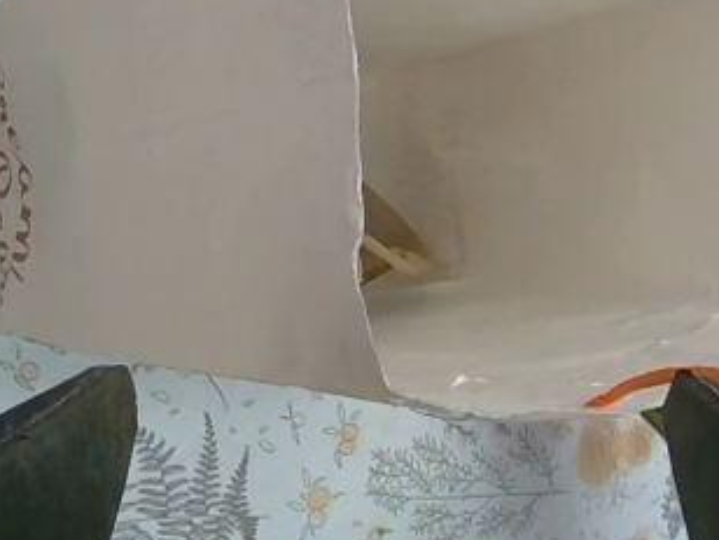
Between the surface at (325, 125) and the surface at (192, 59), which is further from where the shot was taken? The surface at (192, 59)
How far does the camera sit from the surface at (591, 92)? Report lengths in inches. 13.6 inches
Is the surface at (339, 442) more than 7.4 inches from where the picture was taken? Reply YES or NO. YES
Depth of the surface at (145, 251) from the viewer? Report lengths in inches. 8.9 inches
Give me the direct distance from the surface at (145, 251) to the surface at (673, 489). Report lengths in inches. 19.9 inches
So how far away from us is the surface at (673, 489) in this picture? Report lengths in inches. 24.6 inches
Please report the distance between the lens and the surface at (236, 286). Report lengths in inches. 7.5 inches
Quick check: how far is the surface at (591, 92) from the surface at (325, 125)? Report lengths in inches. 8.2 inches
